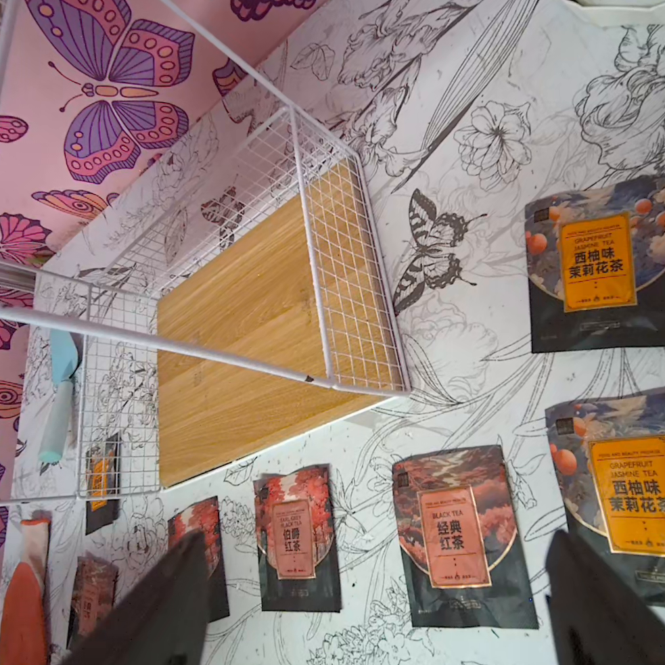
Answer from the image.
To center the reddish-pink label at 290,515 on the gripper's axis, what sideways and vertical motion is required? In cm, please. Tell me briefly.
Go 6.9 cm to the left and 20.8 cm down.
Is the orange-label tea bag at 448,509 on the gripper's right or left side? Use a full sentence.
The lateral correction needed for the orange-label tea bag at 448,509 is to the right.
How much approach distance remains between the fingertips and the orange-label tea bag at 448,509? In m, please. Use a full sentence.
The remaining forward travel before the fingers are even with the orange-label tea bag at 448,509 is 0.135 m.
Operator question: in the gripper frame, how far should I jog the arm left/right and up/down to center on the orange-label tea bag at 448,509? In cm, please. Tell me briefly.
You'd move 4.3 cm to the right and 14.2 cm down.
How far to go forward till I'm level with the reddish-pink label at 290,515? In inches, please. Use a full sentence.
The approach depth from the fingertips to the reddish-pink label at 290,515 is about 7.3 in.
